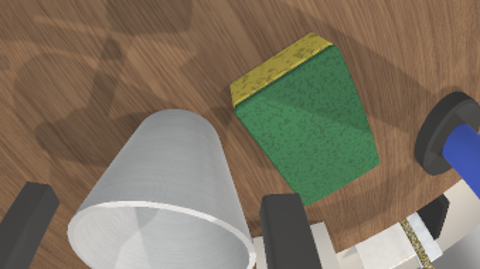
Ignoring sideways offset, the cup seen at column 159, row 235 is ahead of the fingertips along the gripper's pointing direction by 37 mm.
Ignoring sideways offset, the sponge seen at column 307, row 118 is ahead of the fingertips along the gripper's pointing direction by 58 mm.
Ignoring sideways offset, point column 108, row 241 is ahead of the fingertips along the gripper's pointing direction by 17 mm.
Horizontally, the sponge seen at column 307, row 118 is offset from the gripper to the right.
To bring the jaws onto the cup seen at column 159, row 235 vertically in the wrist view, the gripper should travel 79 mm down.
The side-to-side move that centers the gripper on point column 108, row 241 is 38 mm to the left.
